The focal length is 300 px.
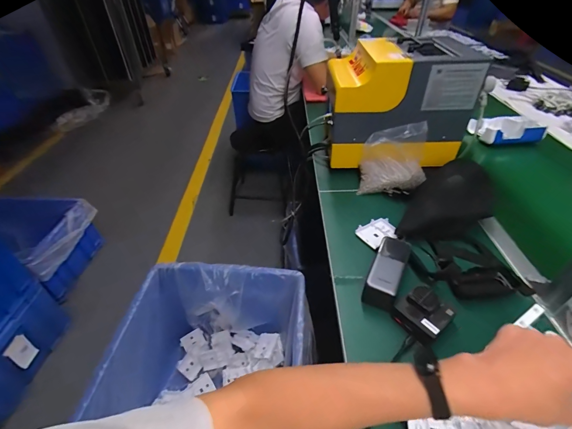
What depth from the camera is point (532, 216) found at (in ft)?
3.121

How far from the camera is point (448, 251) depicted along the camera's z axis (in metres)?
0.595

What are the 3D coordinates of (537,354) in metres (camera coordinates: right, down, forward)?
(0.235, 0.132, 0.280)

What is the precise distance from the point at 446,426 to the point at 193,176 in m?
2.001

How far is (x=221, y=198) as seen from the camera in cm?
164.3

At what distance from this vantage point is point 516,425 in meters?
0.342

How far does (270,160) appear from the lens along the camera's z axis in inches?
62.82

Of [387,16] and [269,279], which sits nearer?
[269,279]

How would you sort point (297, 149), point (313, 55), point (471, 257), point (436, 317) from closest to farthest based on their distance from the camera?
point (436, 317), point (471, 257), point (313, 55), point (297, 149)

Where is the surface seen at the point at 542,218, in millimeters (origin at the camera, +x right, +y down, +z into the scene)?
(809, 13, 941)

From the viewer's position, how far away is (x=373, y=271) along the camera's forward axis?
0.510m

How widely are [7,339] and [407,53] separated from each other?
1405mm

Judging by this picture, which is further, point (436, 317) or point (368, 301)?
point (368, 301)

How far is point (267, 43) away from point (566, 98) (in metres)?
1.097

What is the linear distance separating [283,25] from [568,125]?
1004 mm

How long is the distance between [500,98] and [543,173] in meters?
0.376

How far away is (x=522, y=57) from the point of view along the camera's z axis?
1.409 meters

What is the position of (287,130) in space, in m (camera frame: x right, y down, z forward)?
(0.007, -0.399, 1.423)

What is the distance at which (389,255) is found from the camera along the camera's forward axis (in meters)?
0.537

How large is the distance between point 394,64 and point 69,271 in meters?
1.423

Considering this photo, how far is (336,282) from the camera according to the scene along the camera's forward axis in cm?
55.7

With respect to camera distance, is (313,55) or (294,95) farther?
(294,95)

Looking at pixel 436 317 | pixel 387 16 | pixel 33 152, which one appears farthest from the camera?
pixel 387 16
